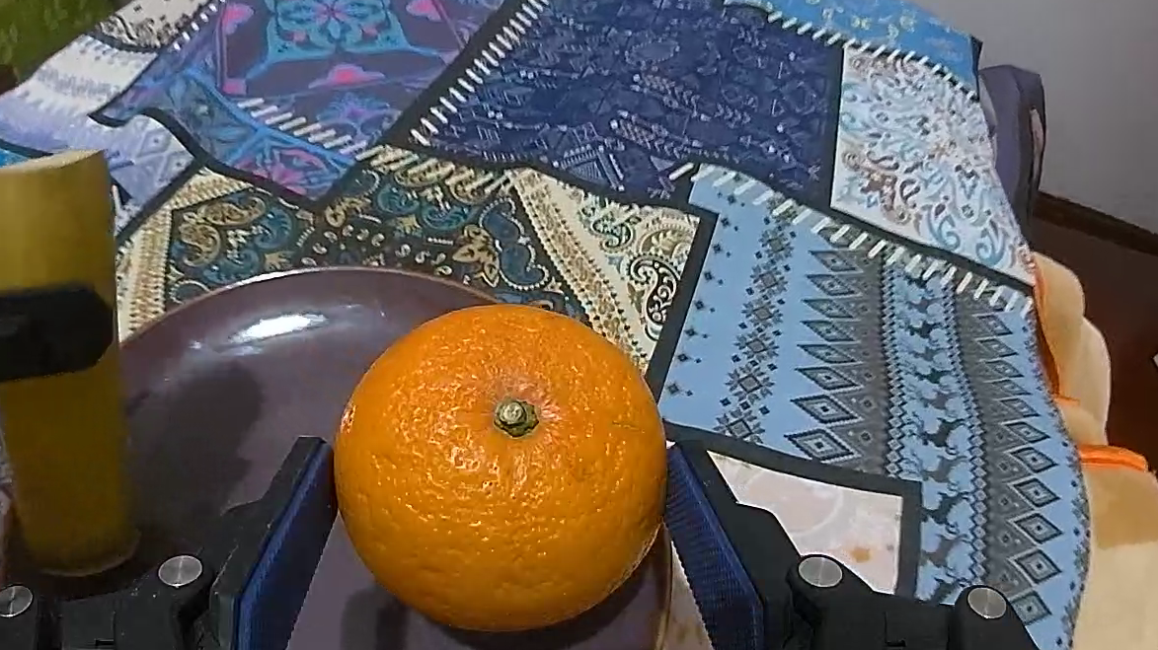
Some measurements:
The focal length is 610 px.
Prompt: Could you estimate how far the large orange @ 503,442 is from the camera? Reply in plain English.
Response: 9.9 centimeters or so.

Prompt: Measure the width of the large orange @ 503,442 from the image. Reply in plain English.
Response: 6.0 centimeters or so.

